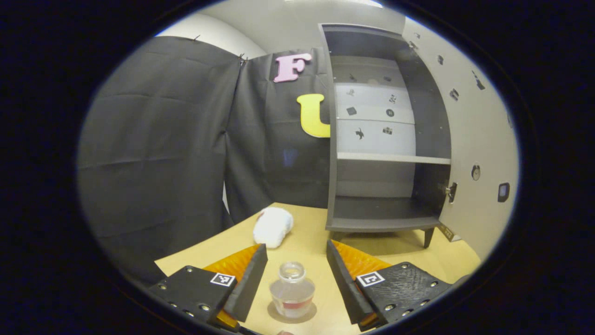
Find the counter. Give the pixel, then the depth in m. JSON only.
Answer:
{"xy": [307, 242], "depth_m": 0.485}

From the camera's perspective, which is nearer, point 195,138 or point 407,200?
point 407,200

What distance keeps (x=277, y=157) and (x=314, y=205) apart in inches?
15.93

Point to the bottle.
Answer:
[292, 291]

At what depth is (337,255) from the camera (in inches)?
4.24

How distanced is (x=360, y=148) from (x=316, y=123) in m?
0.349

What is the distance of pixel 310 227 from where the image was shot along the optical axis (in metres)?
0.607

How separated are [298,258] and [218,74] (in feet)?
4.523

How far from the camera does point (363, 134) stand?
57.3 centimetres

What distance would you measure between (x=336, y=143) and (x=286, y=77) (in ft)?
2.898

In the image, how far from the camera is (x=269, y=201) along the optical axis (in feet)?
3.270

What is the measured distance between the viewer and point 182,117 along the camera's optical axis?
2.126 ft

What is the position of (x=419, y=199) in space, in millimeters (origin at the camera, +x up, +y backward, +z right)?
(-136, -438, 495)

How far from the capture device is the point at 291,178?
2.985ft

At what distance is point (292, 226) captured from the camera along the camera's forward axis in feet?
1.764

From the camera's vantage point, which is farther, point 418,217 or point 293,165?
point 293,165

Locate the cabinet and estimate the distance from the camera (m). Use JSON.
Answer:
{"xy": [386, 218], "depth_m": 0.342}

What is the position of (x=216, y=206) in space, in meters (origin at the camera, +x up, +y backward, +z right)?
(-0.293, -0.899, -0.553)

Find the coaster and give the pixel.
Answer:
(293, 317)

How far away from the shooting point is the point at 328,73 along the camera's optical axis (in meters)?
0.315

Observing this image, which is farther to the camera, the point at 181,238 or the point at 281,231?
the point at 181,238
